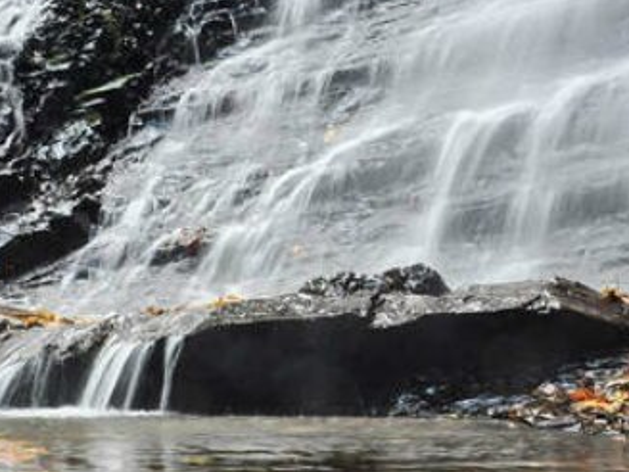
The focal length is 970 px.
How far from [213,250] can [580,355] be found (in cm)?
786

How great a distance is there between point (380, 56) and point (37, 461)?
14.9 meters

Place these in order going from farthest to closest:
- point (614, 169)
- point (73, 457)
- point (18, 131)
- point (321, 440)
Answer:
point (18, 131), point (614, 169), point (321, 440), point (73, 457)

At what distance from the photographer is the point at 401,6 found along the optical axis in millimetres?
20263

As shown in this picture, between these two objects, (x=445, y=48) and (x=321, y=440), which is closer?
(x=321, y=440)

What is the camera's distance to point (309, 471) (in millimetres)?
3926

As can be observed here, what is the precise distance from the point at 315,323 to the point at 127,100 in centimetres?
1404

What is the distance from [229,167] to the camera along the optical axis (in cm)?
1674

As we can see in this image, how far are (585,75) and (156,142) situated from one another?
329 inches

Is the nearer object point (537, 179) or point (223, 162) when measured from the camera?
point (537, 179)

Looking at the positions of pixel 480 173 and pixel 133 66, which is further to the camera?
pixel 133 66

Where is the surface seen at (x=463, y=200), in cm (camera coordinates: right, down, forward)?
(206, -49, 1342)

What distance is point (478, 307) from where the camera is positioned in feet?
25.4

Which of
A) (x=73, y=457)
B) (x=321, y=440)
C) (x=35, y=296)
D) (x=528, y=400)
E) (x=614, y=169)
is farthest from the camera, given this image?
(x=35, y=296)

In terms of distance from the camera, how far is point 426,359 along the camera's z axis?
792 cm

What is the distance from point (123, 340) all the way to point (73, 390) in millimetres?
685

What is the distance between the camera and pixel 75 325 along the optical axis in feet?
32.9

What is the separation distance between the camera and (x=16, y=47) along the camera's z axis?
21.6 meters

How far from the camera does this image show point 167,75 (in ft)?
71.0

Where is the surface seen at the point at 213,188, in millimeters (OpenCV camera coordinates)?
(-1698, -791, 16264)

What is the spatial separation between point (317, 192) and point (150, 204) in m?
3.49

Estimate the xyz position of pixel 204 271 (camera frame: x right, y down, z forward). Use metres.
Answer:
(-1.63, 0.53, 14.28)

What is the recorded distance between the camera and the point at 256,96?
19.0 metres
